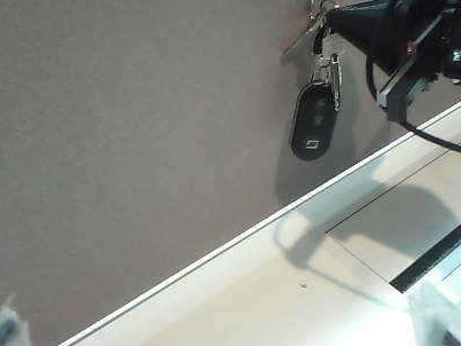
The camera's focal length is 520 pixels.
Quick check: fingertips to the keys at column 315, row 100, along the approach axis, how far, in cm? Roughly is fine. Leave out the unit. 33
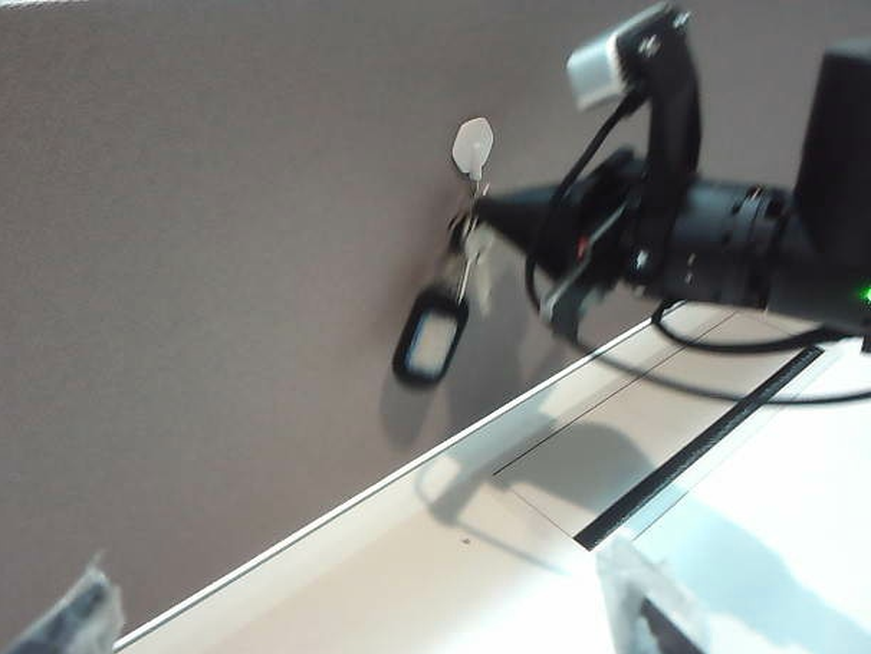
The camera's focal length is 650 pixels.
Quick check: fingertips to the hexagonal hook at column 473, row 144, along the approach axis, how far, in cm? Roughly is fine. Leave out the unit. 32
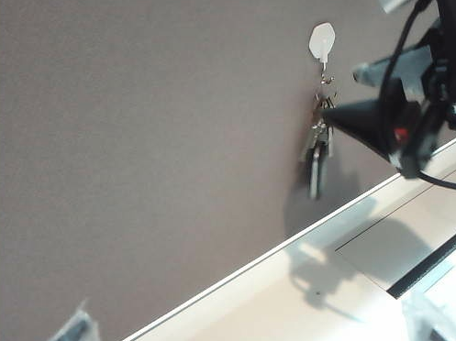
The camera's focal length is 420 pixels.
Quick check: fingertips to the plate at column 321, row 40, along the approach axis, how far, in cm? Roughly is fine. Leave out the unit. 32
